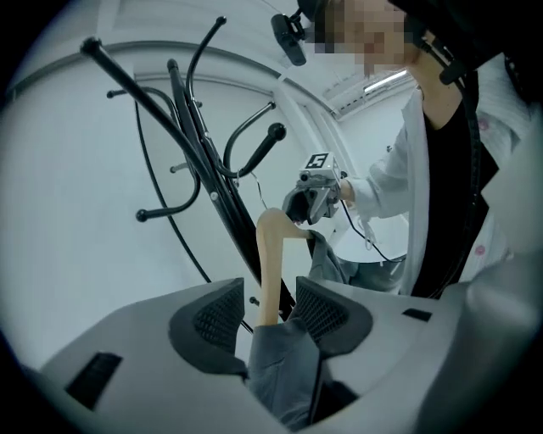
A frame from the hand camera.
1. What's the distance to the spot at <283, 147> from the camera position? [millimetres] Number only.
1166
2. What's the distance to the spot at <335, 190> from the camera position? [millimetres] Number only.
278
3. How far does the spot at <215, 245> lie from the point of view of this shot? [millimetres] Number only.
665
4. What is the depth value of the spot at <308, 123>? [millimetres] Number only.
1362
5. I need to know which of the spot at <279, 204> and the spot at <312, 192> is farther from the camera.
spot at <279, 204>
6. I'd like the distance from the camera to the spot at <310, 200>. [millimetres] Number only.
292
